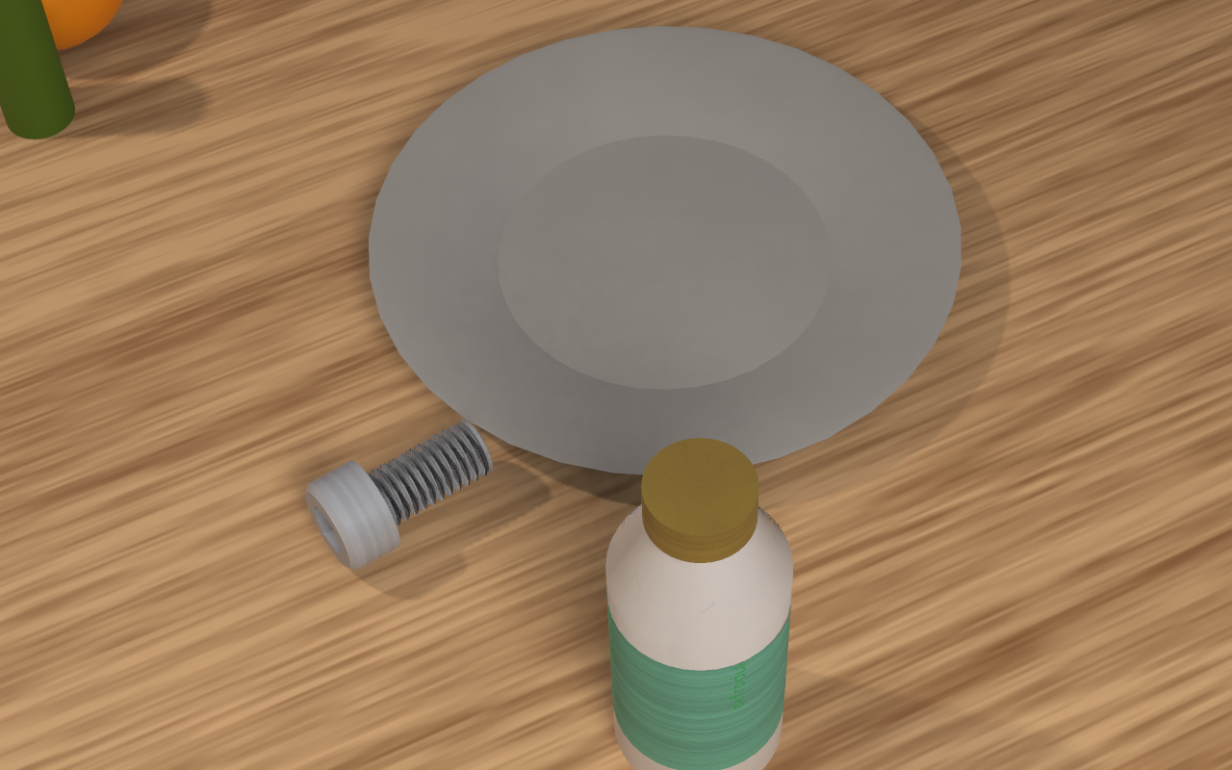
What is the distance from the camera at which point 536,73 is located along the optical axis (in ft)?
2.619

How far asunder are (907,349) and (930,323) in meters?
0.013

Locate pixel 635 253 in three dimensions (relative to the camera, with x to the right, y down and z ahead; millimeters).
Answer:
(7, -46, 759)

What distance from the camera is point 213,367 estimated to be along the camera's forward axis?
2.423ft

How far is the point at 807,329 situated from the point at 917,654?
0.415 feet

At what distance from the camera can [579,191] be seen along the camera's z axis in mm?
777

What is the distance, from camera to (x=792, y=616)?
0.674 meters

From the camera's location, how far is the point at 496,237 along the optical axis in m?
0.764

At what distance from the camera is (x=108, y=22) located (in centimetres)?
82.3

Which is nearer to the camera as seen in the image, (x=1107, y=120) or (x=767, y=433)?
(x=767, y=433)

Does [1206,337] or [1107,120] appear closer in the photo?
[1206,337]

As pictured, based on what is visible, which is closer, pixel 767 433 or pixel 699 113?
pixel 767 433

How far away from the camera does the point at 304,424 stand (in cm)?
72.3

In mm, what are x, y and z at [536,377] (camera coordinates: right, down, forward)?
(-26, -2, 721)

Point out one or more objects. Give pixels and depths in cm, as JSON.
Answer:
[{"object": "bottle", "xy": [699, 615], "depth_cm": 56.5}]

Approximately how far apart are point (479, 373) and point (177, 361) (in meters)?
0.106

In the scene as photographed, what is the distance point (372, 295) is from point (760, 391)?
0.466 ft

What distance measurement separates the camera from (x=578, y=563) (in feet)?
2.255
